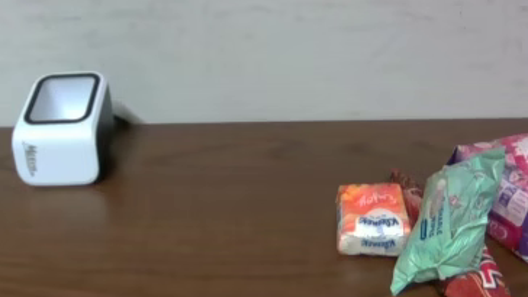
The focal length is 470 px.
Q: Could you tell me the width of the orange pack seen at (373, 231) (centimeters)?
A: 5.1 centimeters.
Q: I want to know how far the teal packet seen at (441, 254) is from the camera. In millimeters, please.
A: 311 millimeters.
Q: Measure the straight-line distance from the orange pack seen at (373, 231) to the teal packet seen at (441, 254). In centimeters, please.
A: 5.9 centimeters.
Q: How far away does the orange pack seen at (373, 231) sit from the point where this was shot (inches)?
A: 14.2 inches.
